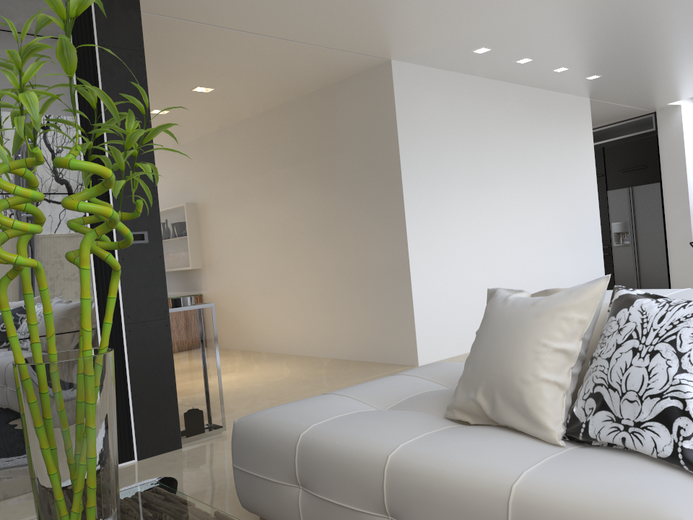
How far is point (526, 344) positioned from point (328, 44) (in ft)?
13.3

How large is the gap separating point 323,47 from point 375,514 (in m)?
4.37

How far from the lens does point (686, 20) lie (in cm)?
571

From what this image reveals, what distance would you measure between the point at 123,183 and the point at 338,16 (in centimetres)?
388

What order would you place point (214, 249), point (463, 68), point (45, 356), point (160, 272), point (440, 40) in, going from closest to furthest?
point (45, 356) → point (160, 272) → point (440, 40) → point (463, 68) → point (214, 249)

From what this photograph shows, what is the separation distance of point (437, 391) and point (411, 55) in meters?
4.07

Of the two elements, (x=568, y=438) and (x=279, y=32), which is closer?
(x=568, y=438)

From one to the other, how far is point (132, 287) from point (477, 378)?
7.82 ft

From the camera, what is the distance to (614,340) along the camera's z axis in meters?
1.90

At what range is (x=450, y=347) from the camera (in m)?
6.38

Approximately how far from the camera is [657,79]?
7851 mm

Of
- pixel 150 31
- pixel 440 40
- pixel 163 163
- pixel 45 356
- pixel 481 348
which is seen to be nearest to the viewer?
pixel 45 356

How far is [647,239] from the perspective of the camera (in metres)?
10.3

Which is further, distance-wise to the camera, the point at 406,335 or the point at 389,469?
the point at 406,335

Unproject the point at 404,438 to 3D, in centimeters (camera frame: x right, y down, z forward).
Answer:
(19, 59, 213)

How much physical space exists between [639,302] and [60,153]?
3.07m

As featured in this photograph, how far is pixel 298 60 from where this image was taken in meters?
5.80

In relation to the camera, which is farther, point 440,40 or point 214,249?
point 214,249

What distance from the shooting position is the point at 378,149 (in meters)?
6.25

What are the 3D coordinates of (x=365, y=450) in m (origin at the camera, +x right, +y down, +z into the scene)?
(0.06, 0.63, 2.11)

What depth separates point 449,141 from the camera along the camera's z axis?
6.56m

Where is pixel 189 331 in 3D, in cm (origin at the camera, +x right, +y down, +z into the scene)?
(-101, 46, 410)

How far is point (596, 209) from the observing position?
28.1ft
